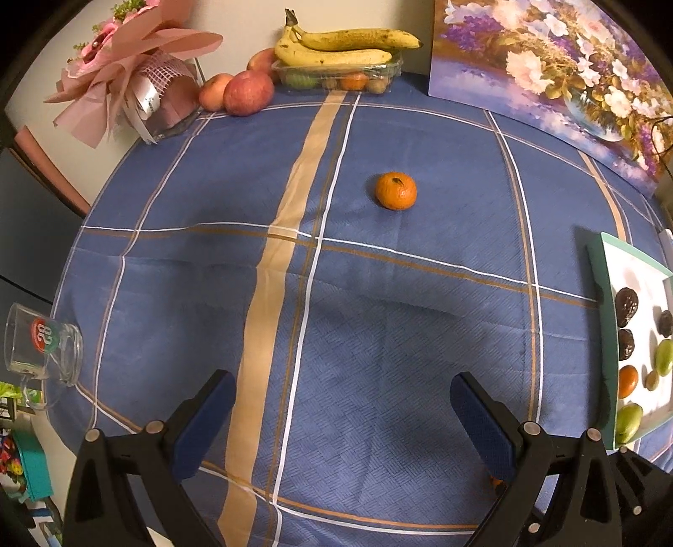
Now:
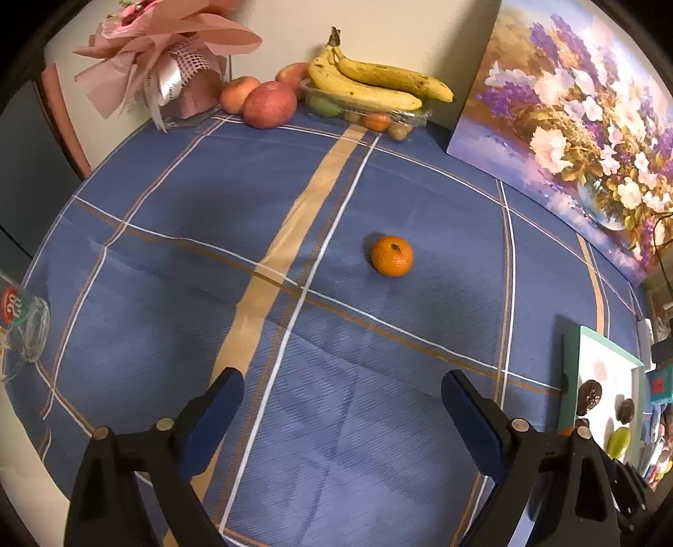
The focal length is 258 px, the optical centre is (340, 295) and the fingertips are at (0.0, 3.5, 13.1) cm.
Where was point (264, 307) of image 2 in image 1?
[283, 263]
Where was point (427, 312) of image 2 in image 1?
[442, 237]
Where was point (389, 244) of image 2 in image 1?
[390, 179]
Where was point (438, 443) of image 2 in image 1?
[480, 370]
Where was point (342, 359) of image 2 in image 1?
[368, 296]
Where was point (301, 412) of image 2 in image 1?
[337, 356]
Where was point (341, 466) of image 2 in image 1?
[387, 407]
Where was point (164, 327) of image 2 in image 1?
[190, 308]
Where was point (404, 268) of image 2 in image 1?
[409, 198]
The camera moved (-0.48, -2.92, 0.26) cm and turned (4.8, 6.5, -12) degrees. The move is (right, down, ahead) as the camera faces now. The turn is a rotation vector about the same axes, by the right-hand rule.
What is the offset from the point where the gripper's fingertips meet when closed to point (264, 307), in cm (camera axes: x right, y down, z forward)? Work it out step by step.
Match in image 1: (283, 263)
Lens distortion: small
With the camera's turn undone = (283, 263) rotated by (-4.8, -6.5, 12) degrees = (258, 270)
Parallax in y = 270 - 307 = -37 px
Pixels from centre = 270 - 295 = -25 px
Depth = (focal length * move down - pixels from centre * move ahead) / parallax = (258 * (-2.92) - (-25) * 0.26) / (-37) = (-753.36 - (-6.5)) / (-37) = -746.86 / (-37) = 20.2 cm
Right of the camera ~ -6.1 cm
Down from the camera ~ 1.0 cm
Offset = (right, down, depth) - fingertips = (-6.1, 1.0, 20.2) - (0.0, 3.5, 13.1) = (-6.1, -2.5, 7.1) cm
Would closing now pinch that exact spot? no
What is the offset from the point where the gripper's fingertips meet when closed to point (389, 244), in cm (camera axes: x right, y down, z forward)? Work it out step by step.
Match in image 1: (390, 179)
Lens distortion: too large to triangulate
Depth by eye ~ 20.7 cm
Right of the camera ~ 4.1 cm
Down from the camera ~ -4.2 cm
Offset = (right, down, depth) - fingertips = (4.1, -4.2, 20.7) - (0.0, 3.5, 13.1) = (4.1, -7.7, 7.6) cm
Would closing now pinch that exact spot? no
